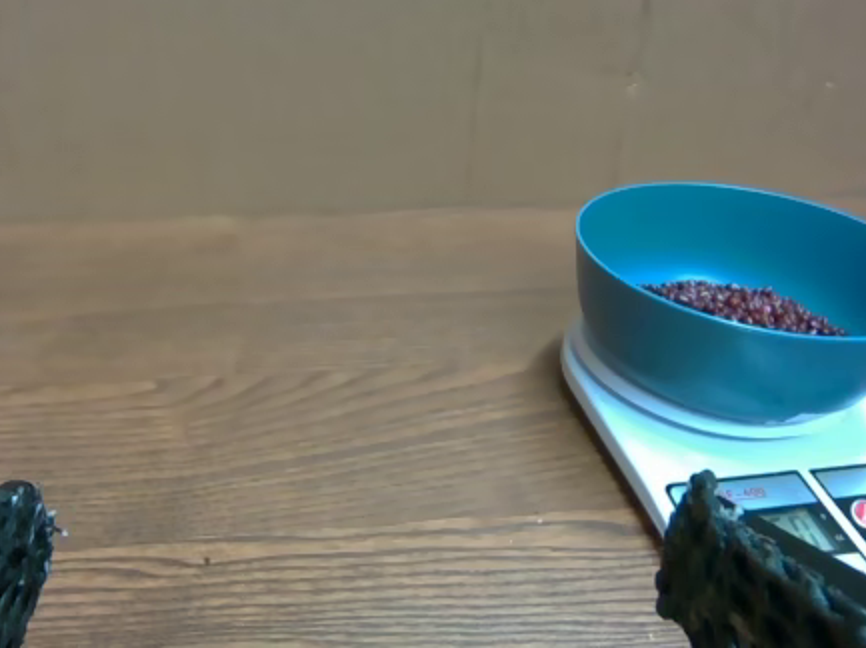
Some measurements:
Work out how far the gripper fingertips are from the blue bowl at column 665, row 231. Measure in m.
Straight-line range from the fingertips to the blue bowl at column 665, row 231: 0.364 meters.

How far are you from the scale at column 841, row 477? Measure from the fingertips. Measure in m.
The separation between the fingertips and the scale at column 841, row 477 measures 0.307 meters.

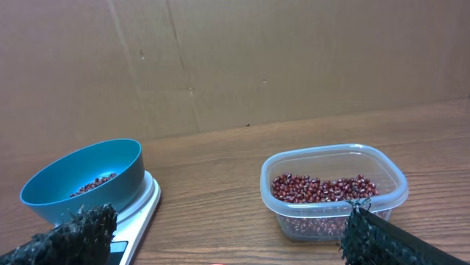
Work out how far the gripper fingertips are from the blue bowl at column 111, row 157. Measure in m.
Straight-line range from the fingertips to the blue bowl at column 111, row 157: 0.410 meters.

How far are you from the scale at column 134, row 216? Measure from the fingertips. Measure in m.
The separation between the fingertips and the scale at column 134, row 216 measures 0.315 meters.

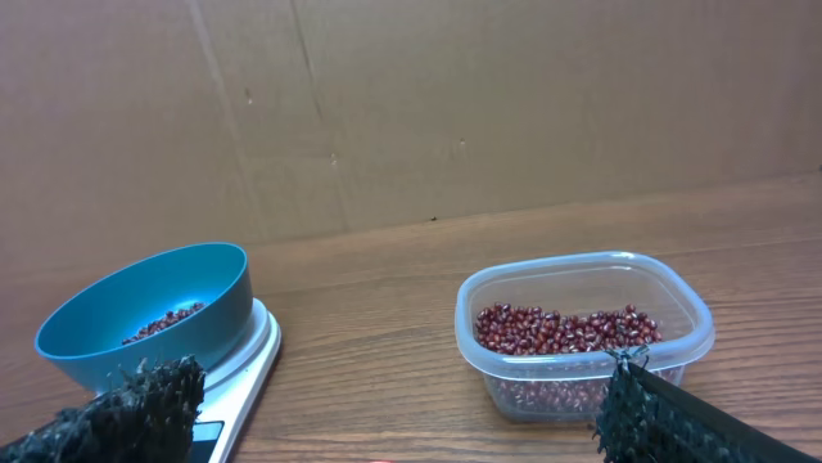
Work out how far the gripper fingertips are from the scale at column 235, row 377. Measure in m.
Straight-line range from the fingertips to the scale at column 235, row 377: 0.316 meters.

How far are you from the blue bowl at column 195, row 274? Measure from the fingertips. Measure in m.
The separation between the fingertips and the blue bowl at column 195, row 274 measures 0.410 meters.

